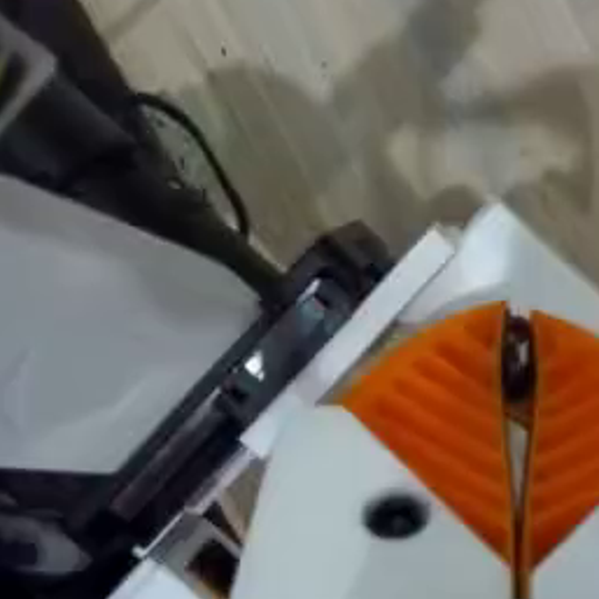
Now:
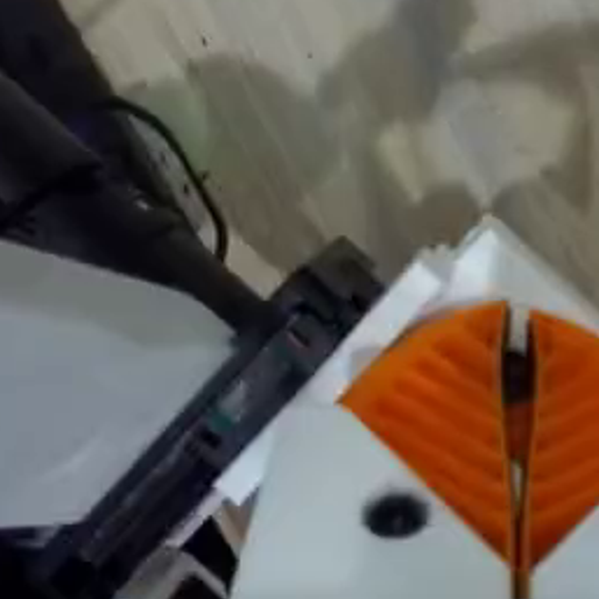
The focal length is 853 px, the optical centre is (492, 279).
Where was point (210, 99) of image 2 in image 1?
[229, 106]
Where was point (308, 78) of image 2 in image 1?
[322, 85]
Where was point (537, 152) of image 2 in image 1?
[540, 154]
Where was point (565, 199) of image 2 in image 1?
[566, 198]
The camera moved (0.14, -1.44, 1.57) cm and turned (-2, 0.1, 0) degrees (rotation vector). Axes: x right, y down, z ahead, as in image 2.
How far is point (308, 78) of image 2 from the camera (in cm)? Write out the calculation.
Match in image 1: (322, 85)
Lens distortion: small
Without the rotation = (322, 85) rotated by (2, -0.1, 0) degrees = (319, 53)
Parallax in y = 53 − 78 = -25 px
Pixels from centre = 53 − 279 = -226 px
Depth = (focal length × move down − pixels from centre × move ahead) / parallax = (853 × (-1.44) − (-226) × 1.57) / (-25) = (-1228.32 − (-354.82)) / (-25) = -873.5 / (-25) = 34.9 cm
